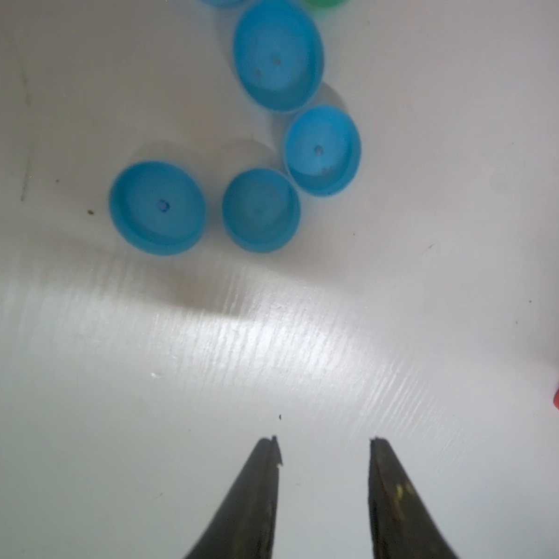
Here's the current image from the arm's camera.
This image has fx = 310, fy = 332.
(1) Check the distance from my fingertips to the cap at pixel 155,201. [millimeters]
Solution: The cap at pixel 155,201 is located 89 millimetres from the end effector's fingertips.
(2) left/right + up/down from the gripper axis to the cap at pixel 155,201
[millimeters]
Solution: To center the cap at pixel 155,201 on the tool axis, the gripper moves 52 millimetres to the left and 64 millimetres up.
